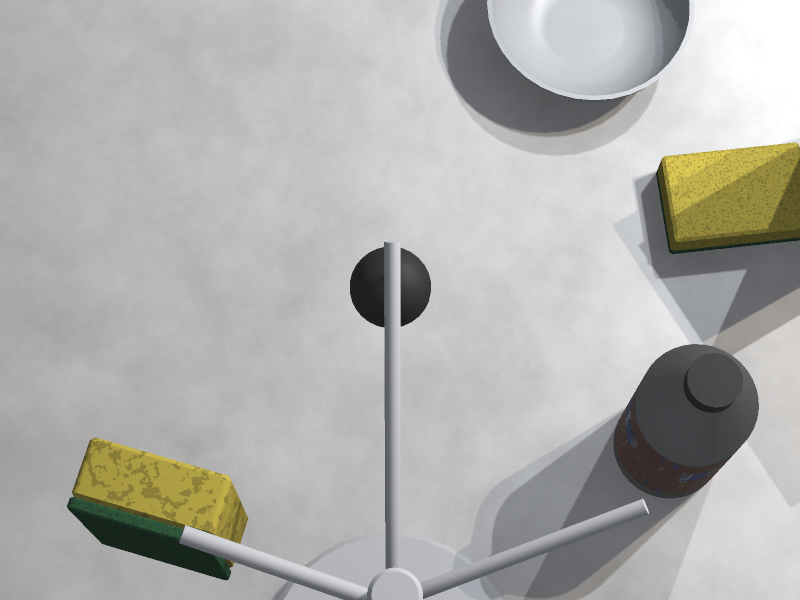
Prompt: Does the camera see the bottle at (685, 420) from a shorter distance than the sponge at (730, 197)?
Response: Yep

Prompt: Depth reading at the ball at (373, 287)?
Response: 0.868 m

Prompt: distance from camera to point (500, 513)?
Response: 1.121 m

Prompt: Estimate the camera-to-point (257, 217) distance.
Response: 1.174 m

